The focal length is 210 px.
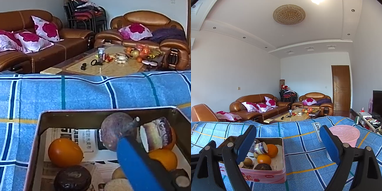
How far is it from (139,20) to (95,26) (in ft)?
2.721

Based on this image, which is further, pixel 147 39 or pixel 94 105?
pixel 147 39

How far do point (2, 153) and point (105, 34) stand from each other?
10.834ft

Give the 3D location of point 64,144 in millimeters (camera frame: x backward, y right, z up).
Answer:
(-237, -35, -57)

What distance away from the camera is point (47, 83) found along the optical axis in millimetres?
333

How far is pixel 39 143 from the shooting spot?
0.855ft

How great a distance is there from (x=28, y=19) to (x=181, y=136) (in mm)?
3022

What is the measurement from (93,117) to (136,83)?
0.378 ft

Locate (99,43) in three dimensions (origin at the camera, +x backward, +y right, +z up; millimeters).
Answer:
(-3334, 81, 828)

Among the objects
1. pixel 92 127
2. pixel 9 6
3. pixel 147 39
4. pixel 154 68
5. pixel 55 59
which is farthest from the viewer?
pixel 147 39

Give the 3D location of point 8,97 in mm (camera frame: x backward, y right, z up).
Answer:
(-306, -134, -5)

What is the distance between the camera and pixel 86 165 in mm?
248

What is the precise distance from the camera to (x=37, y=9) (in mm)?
3291

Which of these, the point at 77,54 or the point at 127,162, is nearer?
the point at 127,162

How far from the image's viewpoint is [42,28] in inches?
112.30

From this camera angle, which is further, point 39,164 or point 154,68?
point 154,68

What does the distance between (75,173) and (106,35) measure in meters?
3.314

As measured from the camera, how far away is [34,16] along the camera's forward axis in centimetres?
295.8

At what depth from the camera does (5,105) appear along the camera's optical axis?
300 mm

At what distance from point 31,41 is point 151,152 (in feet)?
7.823

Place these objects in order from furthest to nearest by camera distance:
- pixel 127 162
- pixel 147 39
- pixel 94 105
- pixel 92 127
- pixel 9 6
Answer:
pixel 147 39 > pixel 9 6 > pixel 94 105 > pixel 92 127 > pixel 127 162

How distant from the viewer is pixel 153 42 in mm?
3179

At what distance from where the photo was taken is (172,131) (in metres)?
0.243
